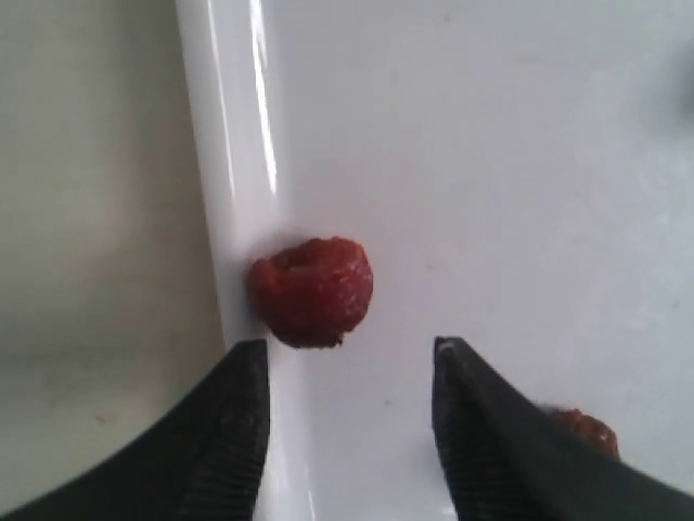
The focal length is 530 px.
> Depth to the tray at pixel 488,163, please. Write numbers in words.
Five inches.
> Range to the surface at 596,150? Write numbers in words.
Six inches.
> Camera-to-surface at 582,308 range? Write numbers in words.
Six inches.
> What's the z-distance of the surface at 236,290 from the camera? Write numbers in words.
Five inches.
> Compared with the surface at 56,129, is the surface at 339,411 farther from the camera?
Yep.
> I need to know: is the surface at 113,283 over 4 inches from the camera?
Yep.
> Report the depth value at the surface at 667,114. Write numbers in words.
Six inches.
